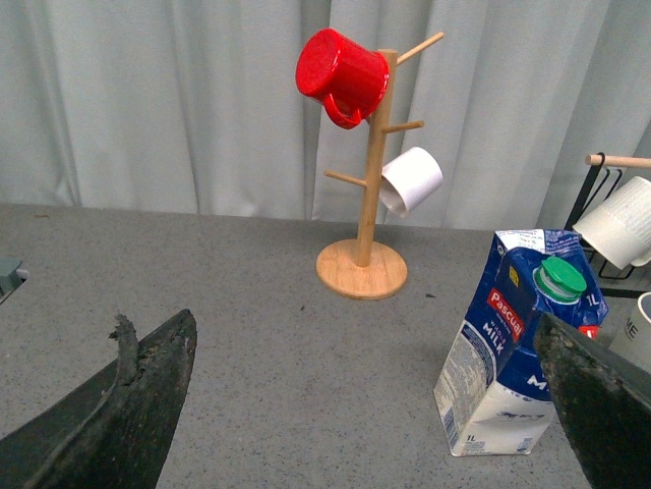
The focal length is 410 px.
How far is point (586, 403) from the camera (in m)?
0.082
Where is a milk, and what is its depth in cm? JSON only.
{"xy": [514, 351], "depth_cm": 28.0}
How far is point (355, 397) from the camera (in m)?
0.408
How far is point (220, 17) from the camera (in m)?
0.534
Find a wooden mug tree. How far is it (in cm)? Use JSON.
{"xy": [366, 204], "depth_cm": 51.5}
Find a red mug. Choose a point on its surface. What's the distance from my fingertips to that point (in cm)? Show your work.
Where the fingertips would meet: pixel (365, 324), depth ≈ 10.2 cm
Red mug: pixel (341, 74), depth ≈ 37.6 cm
Forward = object depth − fingertip depth = 37.6 − 10.2 = 27.4 cm
Right of the fingertips ≈ 0.5 cm
Down from the fingertips ≈ -18.2 cm
Total distance = √(forward² + right² + down²) = √(27.4² + 0.5² + (-18.2)²) = 32.9 cm
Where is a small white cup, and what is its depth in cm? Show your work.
Pixel: (412, 180)
Edges: (391, 160), (424, 200)
Span in the image = √((424 − 391)² + (200 − 160)²) = 52 px
Physical span ≈ 6.5 cm
Distance from the camera = focal length × physical span / span in the image = 410 × 6.5 / 52 = 51.2 cm
